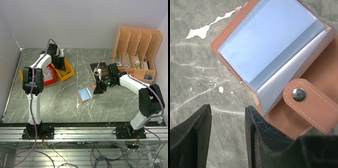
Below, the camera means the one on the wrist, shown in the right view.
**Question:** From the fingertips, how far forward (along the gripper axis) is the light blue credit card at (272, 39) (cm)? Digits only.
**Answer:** 8.8

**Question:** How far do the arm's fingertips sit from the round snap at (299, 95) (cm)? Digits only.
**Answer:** 4.9

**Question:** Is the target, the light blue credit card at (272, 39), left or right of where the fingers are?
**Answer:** right

